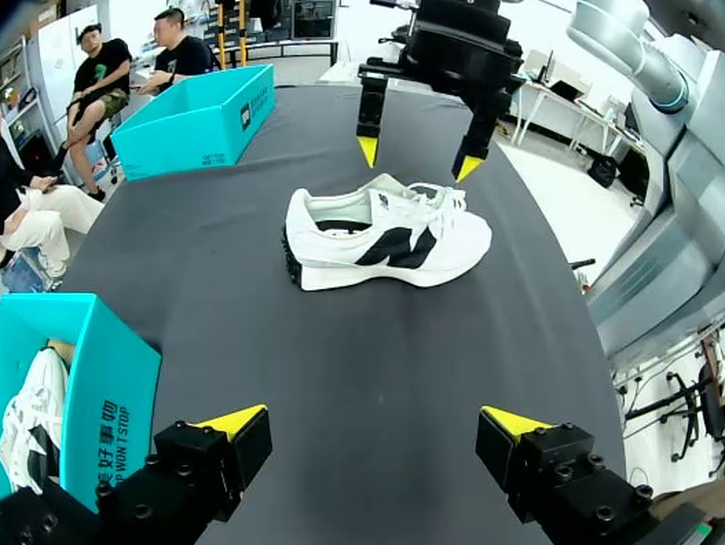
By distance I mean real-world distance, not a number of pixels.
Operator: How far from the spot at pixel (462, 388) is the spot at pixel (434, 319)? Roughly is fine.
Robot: Looks like 9 cm.
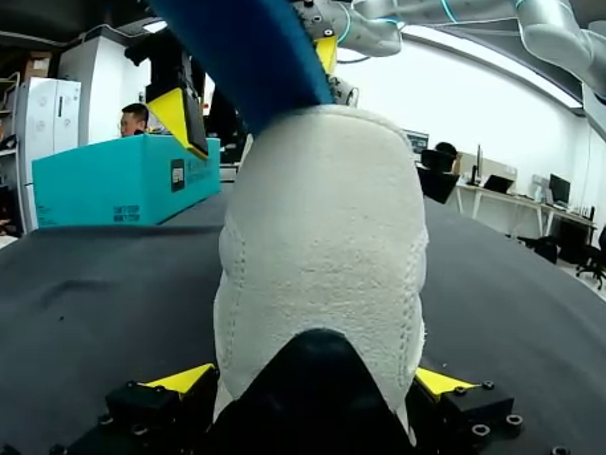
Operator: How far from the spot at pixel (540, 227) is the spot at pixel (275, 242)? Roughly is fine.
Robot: Looks like 440 cm.
